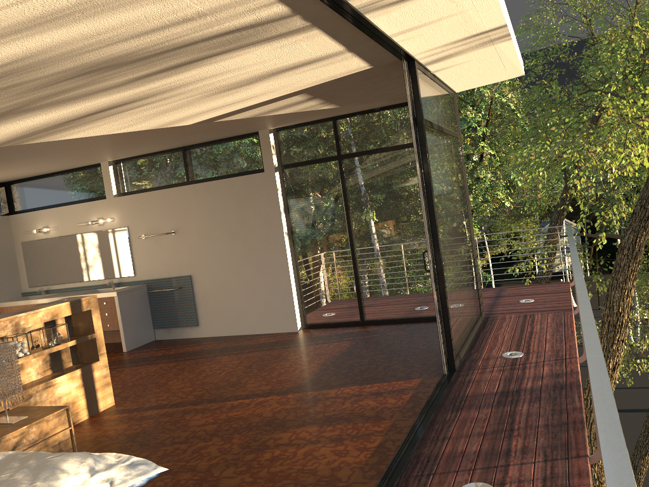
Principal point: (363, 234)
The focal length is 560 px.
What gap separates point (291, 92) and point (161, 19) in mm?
1803

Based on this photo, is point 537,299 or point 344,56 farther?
point 537,299

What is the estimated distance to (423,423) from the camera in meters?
3.54

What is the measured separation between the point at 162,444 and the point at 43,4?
2.83 meters

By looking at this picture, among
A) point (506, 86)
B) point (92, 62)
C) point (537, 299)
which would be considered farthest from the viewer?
point (506, 86)

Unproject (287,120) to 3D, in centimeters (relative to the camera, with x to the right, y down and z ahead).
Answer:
(-80, -120, 588)

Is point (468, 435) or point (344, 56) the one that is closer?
point (468, 435)

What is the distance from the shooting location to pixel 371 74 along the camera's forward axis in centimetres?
450

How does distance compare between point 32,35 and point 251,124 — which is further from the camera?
point 251,124

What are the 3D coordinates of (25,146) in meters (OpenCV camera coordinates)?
(-2.33, -0.61, 3.85)

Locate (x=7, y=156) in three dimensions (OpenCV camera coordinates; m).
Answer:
(-2.80, -0.62, 4.41)

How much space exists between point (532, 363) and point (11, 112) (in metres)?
3.92

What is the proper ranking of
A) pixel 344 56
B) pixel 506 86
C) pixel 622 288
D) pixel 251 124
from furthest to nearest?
pixel 506 86, pixel 622 288, pixel 251 124, pixel 344 56

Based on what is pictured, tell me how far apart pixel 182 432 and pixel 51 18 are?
284 centimetres

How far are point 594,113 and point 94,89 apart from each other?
5.46m

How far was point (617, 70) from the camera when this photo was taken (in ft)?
22.9

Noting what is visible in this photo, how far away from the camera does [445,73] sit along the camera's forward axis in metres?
5.21

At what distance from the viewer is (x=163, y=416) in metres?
4.39

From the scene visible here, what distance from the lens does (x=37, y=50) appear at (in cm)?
252

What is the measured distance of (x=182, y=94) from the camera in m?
3.67

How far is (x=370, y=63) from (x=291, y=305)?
353 centimetres

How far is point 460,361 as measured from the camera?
4.68 meters

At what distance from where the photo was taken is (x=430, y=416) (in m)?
3.64
